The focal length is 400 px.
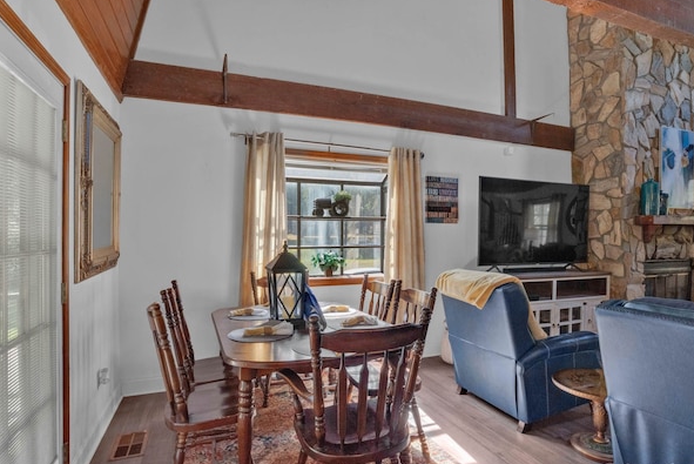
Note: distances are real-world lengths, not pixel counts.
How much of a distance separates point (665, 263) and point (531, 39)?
3.25m

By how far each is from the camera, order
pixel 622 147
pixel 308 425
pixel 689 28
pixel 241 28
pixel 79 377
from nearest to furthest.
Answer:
pixel 308 425 → pixel 79 377 → pixel 689 28 → pixel 241 28 → pixel 622 147

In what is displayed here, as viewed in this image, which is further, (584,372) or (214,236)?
(214,236)

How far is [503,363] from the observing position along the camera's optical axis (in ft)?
8.69

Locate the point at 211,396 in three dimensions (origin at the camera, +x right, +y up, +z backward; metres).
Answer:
(-0.71, -0.86, -2.11)

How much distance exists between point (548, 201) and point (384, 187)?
80.4 inches

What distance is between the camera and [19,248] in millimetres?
1513

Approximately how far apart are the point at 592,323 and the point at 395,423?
388cm

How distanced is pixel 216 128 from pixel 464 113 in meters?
2.69

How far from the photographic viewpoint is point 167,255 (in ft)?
11.1

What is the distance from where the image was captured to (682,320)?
64.0 inches

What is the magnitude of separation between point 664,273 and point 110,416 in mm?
5980

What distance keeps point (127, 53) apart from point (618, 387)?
3.92 metres

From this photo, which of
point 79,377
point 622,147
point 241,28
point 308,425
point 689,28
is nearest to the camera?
point 308,425

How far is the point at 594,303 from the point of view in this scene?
15.0 ft

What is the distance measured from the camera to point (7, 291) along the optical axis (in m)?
1.43

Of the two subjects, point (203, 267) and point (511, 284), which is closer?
point (511, 284)

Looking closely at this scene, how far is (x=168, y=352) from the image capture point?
1761 millimetres

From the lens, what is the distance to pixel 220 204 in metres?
3.56

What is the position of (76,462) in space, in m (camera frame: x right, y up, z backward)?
(-1.41, -1.20, -2.12)

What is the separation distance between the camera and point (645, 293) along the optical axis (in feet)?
15.6

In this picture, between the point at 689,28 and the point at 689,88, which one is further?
the point at 689,88

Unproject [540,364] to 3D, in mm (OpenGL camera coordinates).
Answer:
(1241, -849, -2535)
